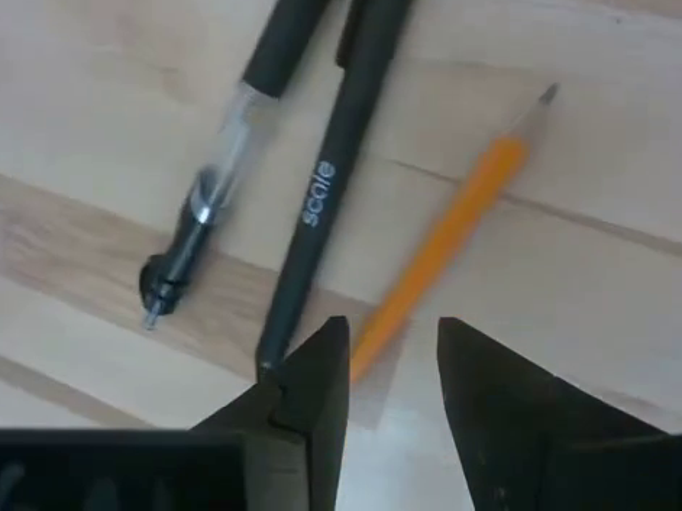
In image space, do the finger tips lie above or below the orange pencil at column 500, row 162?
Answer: below
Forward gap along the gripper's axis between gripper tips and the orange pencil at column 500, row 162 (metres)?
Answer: approx. 0.017 metres
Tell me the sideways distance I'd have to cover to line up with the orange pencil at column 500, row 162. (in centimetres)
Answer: 2.6 centimetres to the right
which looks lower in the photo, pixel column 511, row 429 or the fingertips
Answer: pixel column 511, row 429
